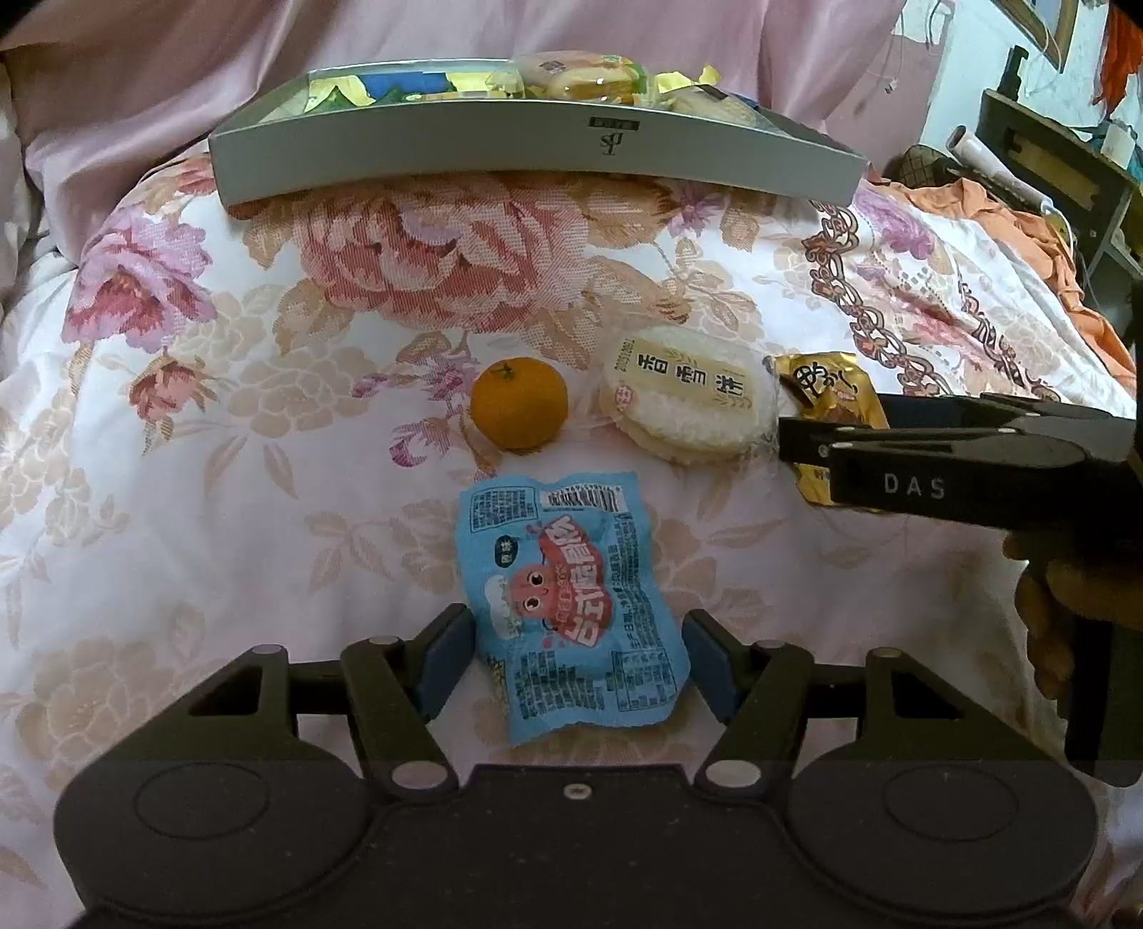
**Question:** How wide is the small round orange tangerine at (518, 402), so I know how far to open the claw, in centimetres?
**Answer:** Roughly 3.6 centimetres.

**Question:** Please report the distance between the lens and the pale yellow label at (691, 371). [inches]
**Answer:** It's about 8.2 inches away.

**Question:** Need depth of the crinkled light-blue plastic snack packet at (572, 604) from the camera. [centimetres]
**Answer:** Close to 15.4 centimetres.

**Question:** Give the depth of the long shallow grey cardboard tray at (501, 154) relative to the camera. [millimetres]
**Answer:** Depth: 200 millimetres.

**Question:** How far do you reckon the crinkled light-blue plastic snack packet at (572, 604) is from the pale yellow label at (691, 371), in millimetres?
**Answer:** About 109 millimetres.

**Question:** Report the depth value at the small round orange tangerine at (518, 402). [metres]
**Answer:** I'd estimate 0.187 metres.

